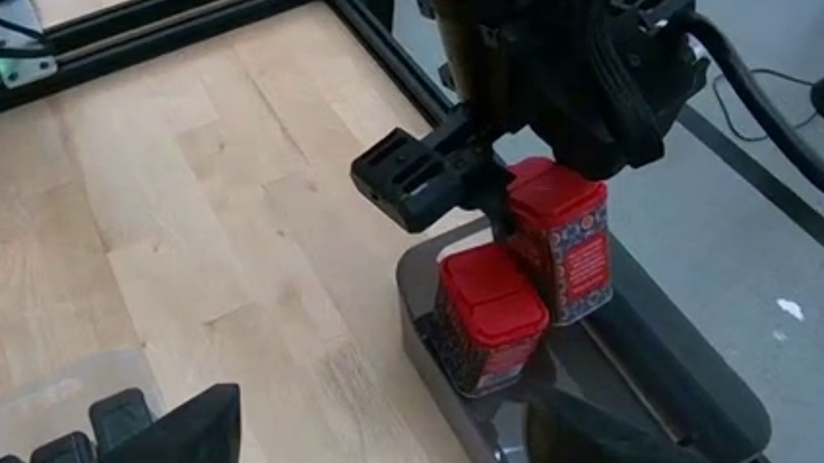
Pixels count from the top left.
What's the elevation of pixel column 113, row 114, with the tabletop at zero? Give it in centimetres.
0.0 centimeters
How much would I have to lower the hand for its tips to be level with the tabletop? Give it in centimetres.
30.5 centimeters
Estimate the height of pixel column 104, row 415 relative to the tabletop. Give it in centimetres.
8.6 centimeters
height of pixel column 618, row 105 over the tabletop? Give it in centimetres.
22.9 centimeters
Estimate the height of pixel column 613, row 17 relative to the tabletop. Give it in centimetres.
24.3 centimeters
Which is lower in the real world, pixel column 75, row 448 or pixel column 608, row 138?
pixel column 75, row 448
